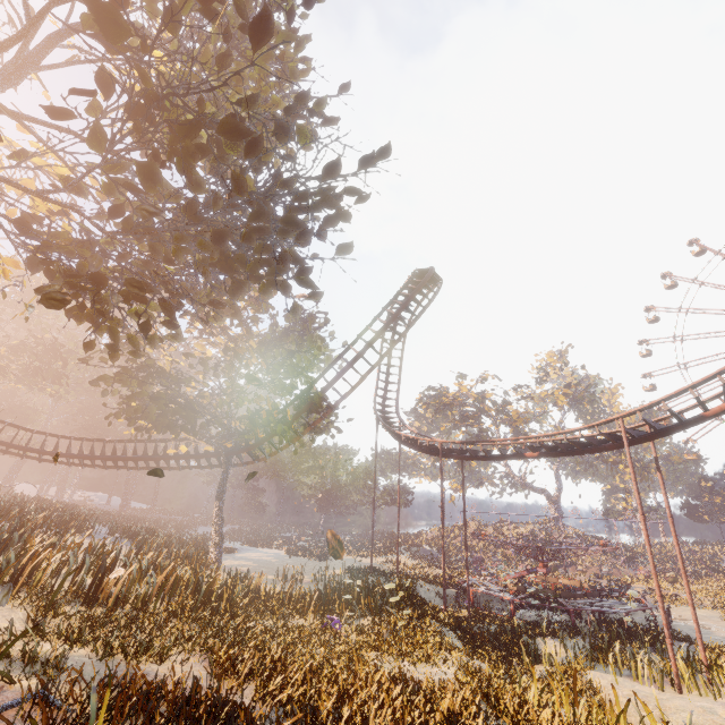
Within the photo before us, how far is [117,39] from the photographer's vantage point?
4.46 m

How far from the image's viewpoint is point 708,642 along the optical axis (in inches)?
674

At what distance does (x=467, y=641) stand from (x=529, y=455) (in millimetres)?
9610

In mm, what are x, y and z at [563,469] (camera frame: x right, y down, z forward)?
(39001, 20764, 70312)

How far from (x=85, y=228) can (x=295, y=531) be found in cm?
6590

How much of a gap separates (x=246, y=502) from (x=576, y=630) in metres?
72.3

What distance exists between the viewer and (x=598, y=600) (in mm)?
22766

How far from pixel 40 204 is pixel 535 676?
55.2 feet

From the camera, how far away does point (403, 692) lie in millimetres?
6469

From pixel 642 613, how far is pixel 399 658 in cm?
2426

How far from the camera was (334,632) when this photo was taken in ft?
41.1

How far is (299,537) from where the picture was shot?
53.1 meters

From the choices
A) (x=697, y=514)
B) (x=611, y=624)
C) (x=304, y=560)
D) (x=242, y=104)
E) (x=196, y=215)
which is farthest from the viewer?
(x=697, y=514)

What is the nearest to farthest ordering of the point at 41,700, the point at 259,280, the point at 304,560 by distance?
the point at 41,700 < the point at 259,280 < the point at 304,560

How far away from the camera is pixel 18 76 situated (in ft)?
20.7

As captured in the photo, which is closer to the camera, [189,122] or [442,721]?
[189,122]

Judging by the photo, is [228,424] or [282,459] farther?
[282,459]

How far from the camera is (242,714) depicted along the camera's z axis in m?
4.67

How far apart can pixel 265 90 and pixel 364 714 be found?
13.5 metres

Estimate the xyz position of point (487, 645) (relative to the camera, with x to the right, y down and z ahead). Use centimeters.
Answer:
(570, 1288, 1652)

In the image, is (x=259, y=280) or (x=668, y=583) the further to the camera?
(x=668, y=583)

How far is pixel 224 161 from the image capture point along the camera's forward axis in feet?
19.8

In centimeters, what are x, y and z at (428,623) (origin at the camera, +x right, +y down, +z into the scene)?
(265, 1043, 1448)
